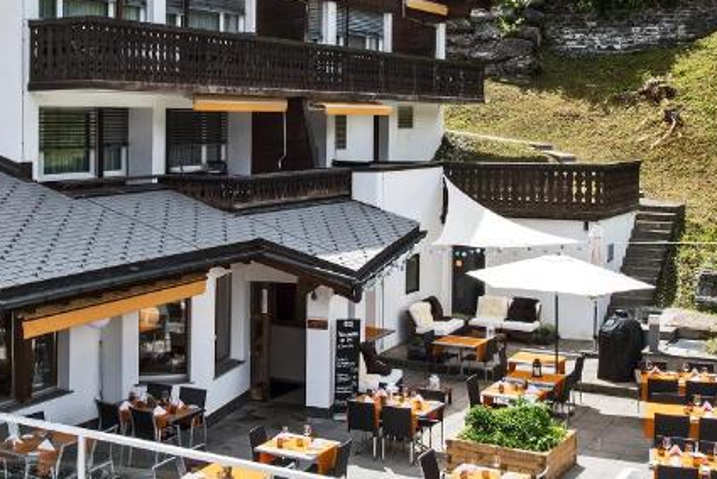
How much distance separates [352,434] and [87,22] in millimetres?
7605

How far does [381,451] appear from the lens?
1509 centimetres

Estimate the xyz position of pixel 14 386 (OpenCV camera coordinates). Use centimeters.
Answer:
(-474, 205, 1360)

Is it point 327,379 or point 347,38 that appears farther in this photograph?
point 347,38

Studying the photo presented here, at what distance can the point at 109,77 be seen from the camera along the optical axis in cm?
1576

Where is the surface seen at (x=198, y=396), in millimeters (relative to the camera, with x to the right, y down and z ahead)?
(-2429, 2383, 15327)

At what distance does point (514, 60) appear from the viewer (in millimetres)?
41408

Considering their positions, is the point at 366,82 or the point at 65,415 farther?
the point at 366,82

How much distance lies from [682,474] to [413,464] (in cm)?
360

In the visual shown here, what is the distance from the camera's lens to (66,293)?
1120 cm

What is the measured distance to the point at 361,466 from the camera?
1450 cm

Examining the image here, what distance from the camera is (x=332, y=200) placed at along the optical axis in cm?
2187

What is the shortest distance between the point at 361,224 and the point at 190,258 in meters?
7.16

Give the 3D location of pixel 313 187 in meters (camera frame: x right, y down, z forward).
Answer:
(-0.95, -1.08, 21.08)

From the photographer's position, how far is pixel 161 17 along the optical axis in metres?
19.0

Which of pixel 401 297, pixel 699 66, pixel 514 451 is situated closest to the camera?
pixel 514 451

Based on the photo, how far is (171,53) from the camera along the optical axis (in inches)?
684

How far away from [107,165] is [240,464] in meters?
9.79

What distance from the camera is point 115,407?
46.1 ft

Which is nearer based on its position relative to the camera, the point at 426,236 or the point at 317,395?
the point at 317,395

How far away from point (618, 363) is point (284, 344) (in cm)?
624

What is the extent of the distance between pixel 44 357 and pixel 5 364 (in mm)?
902

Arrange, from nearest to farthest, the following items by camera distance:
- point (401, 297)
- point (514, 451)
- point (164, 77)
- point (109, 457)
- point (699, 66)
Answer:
point (109, 457)
point (514, 451)
point (164, 77)
point (401, 297)
point (699, 66)
